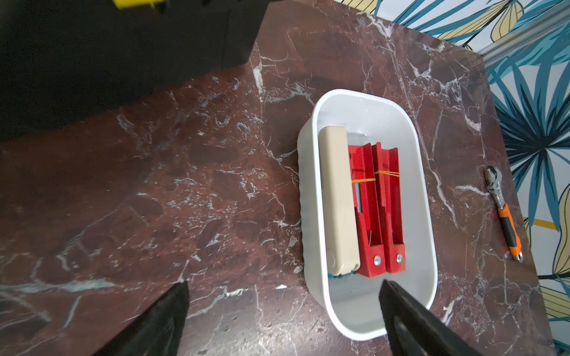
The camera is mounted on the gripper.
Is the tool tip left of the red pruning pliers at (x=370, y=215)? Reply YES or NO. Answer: YES
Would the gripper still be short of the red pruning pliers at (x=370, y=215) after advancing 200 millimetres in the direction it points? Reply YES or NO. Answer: NO
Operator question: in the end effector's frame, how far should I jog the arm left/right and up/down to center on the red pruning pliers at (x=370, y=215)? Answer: 103 millimetres right, 57 millimetres down
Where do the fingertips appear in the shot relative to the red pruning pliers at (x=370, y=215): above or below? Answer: below
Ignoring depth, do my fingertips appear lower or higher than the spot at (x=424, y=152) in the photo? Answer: lower
